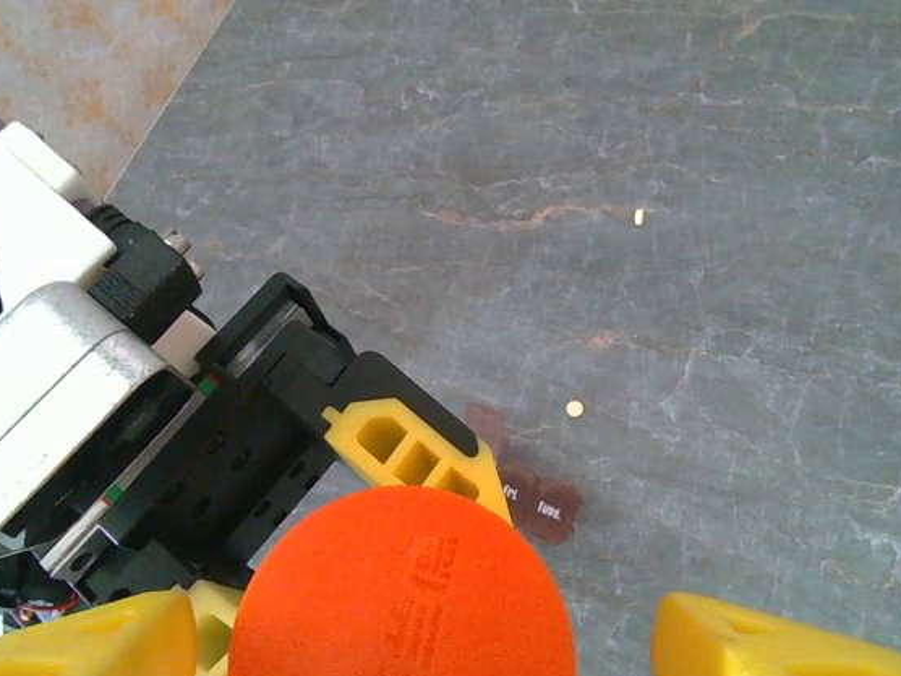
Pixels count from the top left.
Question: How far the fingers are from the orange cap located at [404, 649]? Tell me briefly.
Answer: From the end effector fingertips to the orange cap located at [404, 649] it is 1.0 centimeters.

